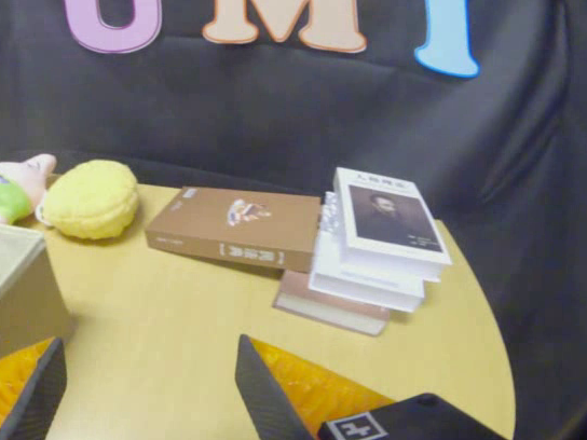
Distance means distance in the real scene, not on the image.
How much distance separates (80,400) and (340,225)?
0.440m

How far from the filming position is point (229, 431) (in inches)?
12.35

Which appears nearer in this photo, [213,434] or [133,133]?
[213,434]

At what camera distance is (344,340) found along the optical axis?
1.491ft

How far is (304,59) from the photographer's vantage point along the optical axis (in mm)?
697

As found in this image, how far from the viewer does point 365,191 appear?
61.8 centimetres

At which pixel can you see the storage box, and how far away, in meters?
(18, 299), 0.239 meters

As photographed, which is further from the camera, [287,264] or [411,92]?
[411,92]

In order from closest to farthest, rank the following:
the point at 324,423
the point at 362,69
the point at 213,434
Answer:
the point at 324,423
the point at 213,434
the point at 362,69

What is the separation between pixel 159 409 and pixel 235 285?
23.2 cm

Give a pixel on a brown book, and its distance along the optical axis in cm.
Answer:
[234, 229], 53.2 cm

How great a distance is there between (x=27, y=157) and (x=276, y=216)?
77.5 cm

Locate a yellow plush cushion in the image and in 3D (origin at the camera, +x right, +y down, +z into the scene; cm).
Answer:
(92, 202), at (-30.4, -3.1, 47.6)

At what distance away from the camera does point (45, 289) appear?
289 mm

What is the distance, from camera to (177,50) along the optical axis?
2.219 feet

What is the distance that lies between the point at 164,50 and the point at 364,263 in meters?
0.651

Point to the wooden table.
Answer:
(159, 326)

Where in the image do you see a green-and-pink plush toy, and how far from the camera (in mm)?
[2,191], 438 mm

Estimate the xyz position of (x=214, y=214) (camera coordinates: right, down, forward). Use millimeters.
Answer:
(-130, -11, 572)

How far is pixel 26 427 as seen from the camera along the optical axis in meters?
0.064

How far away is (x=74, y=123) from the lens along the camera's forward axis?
2.467 feet

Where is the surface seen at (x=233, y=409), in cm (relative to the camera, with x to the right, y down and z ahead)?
(-4.5, 24.0, 34.0)
